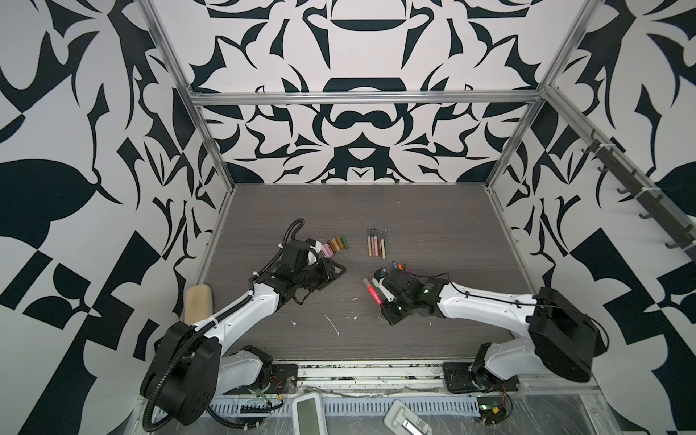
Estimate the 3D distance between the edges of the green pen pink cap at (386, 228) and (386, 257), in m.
0.116
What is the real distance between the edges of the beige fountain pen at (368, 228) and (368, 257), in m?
0.117
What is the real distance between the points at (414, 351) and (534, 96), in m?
0.929
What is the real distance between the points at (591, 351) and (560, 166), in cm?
63.3
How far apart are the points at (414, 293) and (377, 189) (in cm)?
67.3
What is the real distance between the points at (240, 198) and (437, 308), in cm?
96.5
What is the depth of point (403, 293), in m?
0.655
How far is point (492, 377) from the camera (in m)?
0.639
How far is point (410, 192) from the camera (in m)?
1.262
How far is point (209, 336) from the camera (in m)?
0.442
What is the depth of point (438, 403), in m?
0.720
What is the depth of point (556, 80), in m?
0.885
